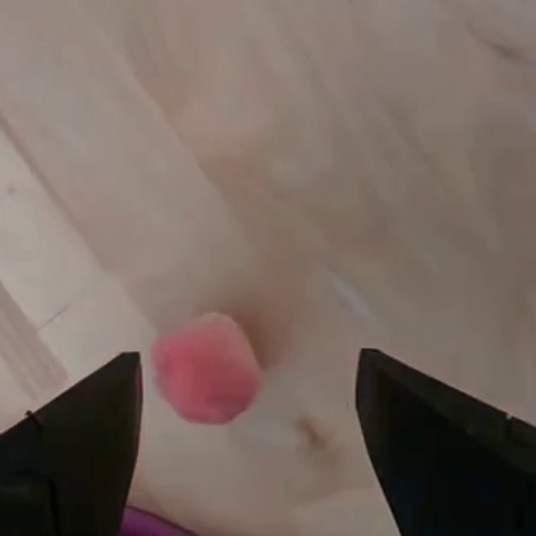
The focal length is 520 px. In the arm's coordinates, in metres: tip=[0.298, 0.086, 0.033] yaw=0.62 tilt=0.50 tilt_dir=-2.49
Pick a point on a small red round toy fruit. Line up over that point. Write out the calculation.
Small red round toy fruit: at (207, 374)
Where the gripper would land: (296, 315)
Error right in the image ≈ -0.015 m
Error up in the image ≈ -0.011 m
Image right, in the arm's axes = (cos(yaw), sin(yaw)) = (cos(0.62), sin(0.62)) = (0.814, 0.581)
Image up, in the arm's axes = (-sin(yaw), cos(yaw)) = (-0.581, 0.814)
Move = error right × image right + error up × image up = -0.015 × (0.814, 0.581) + (-0.011) × (-0.581, 0.814) = (-0.006, -0.018) m
New position = tip + move = (0.298, 0.086) + (-0.006, -0.018) = (0.292, 0.068) m
Distance to move = √((-0.006)² + (-0.018)²) = 0.019 m
Lined up before moving (within 0.02 m)? 0.019 < 0.02, so yes
